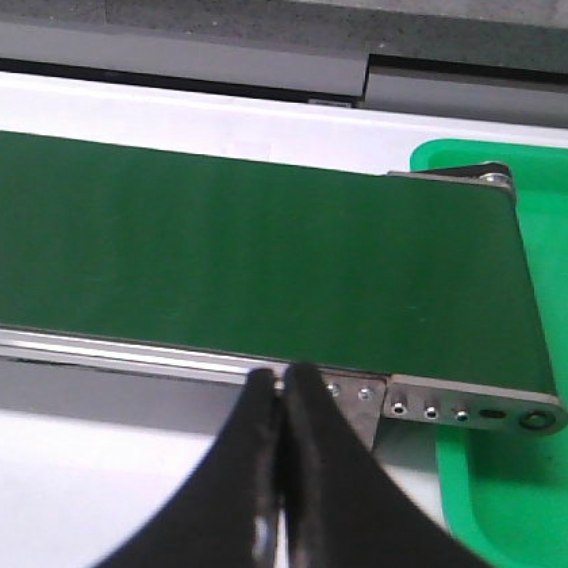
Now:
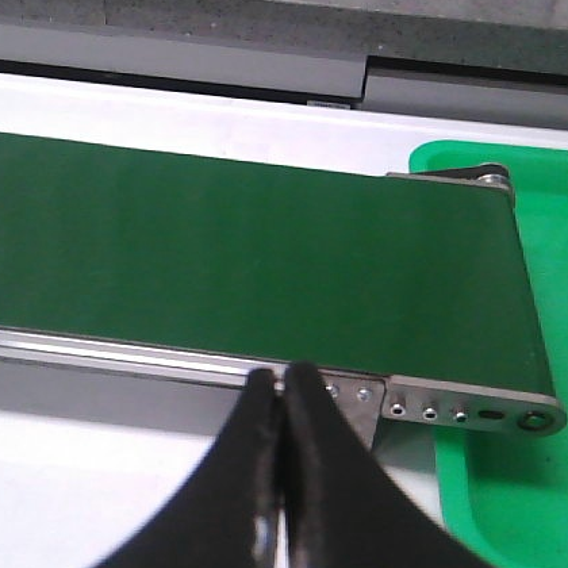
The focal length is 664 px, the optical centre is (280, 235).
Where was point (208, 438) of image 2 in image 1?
[209, 438]
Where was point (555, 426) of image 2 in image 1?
[556, 425]
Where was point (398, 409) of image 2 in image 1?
[399, 408]
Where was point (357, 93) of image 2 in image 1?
[358, 92]
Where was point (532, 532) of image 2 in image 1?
[533, 531]
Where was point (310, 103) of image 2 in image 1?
[311, 101]
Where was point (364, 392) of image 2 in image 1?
[365, 392]
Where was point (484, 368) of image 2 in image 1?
[486, 368]
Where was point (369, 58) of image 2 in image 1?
[371, 57]
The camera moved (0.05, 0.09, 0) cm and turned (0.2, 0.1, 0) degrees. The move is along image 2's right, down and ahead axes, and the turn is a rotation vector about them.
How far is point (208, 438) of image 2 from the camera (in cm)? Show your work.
Same point in image 1: (209, 438)
Lens distortion: small
Without the rotation = (209, 438) rotated by (-0.2, -0.1, 0) degrees = (208, 441)
Shift in y = 441 - 438 = 3 px, too small to triangulate
Estimated depth ~ 35.3 cm
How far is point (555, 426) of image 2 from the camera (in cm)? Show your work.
Same point in image 1: (556, 425)
Lens distortion: small
Without the rotation = (556, 425) rotated by (-0.2, -0.1, 0) degrees = (555, 427)
Shift in y = 427 - 426 = 1 px, too small to triangulate
Estimated depth ~ 30.1 cm
